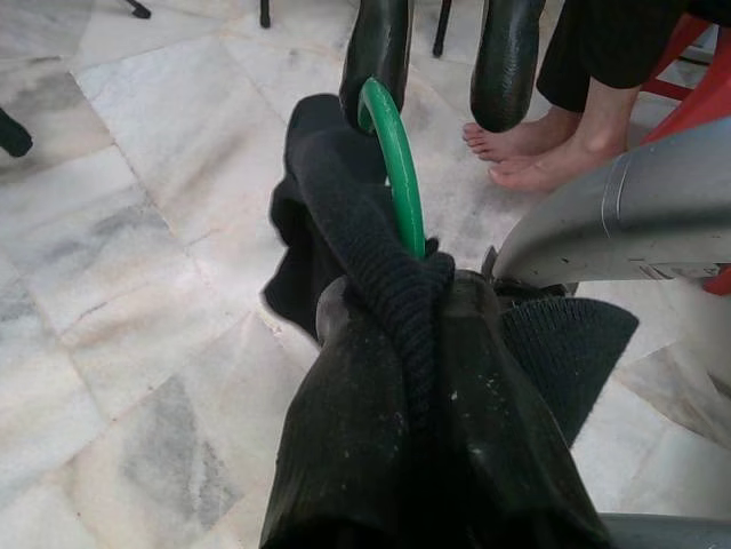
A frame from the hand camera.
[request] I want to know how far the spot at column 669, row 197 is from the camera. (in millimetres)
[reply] 277
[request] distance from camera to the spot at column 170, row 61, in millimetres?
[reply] 989
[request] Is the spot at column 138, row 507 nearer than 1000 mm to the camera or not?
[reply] yes
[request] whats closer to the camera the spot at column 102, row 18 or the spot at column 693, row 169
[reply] spot at column 693, row 169
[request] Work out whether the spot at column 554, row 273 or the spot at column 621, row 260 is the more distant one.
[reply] spot at column 554, row 273
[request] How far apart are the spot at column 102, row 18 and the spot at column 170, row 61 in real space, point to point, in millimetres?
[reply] 204
